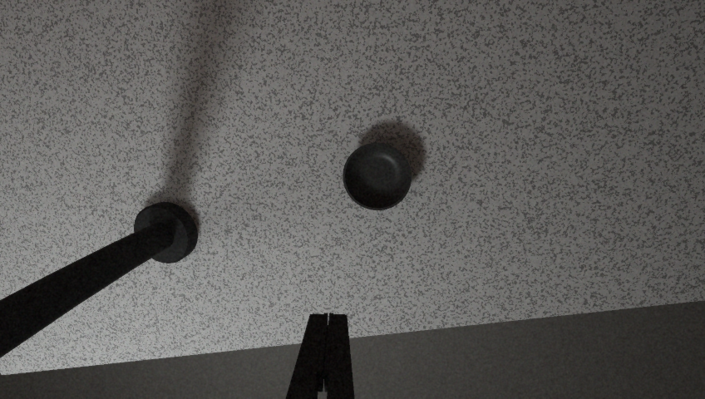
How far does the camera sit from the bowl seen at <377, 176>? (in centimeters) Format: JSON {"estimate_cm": 44.4}
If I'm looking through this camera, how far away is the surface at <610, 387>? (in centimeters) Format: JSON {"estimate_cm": 129.4}
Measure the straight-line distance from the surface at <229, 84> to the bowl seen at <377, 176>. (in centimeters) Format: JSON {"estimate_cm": 22.3}
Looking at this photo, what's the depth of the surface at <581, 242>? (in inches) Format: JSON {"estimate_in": 16.9}
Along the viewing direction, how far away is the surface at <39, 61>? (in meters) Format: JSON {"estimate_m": 0.480}
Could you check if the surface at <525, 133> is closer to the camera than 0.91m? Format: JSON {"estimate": true}
